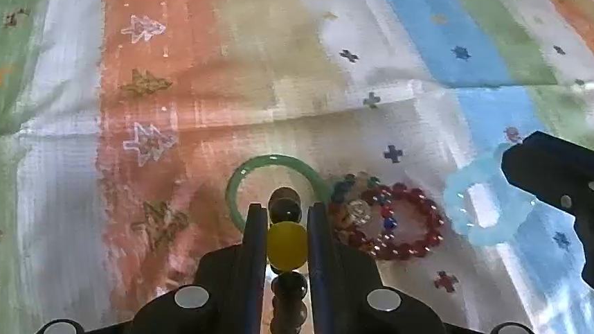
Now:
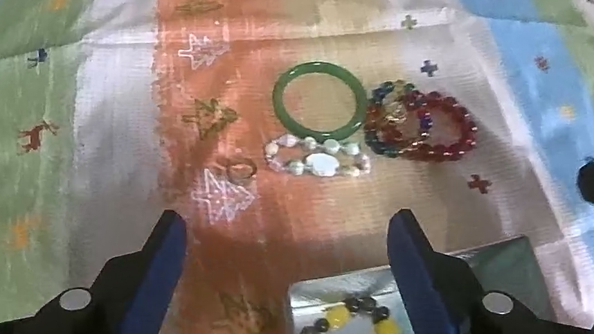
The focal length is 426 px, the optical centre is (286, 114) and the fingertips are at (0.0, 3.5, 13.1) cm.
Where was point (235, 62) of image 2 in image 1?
[184, 157]
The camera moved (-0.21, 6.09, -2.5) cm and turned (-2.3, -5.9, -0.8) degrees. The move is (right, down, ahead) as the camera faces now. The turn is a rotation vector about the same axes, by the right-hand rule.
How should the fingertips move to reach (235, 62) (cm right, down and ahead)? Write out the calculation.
Same point in image 1: (184, 157)
Lens distortion: small
With the camera's turn undone = (184, 157) rotated by (2.3, 5.9, 0.8) degrees = (229, 138)
Disparity in y = 138 - 62 = 76 px
Pixels from centre = 138 - 114 = 24 px
Depth = (focal length * move down - pixels from centre * move ahead) / disparity = (426 * 6.09 - 24 * (-2.5)) / 76 = (2594.34 - (-60)) / 76 = 2654.34 / 76 = 34.9 cm
Right of the camera = (x - centre x) * depth / focal length = (235 - 286) * 34.9 / 426 = -4.2 cm
Down from the camera = (y - centre y) * depth / focal length = (62 - 114) * 34.9 / 426 = -4.3 cm
Offset = (right, down, depth) - fingertips = (-4.2, -4.3, 34.9) - (0.0, 3.5, 13.1) = (-4.2, -7.8, 21.8) cm
Is that point where the fingertips would close? no
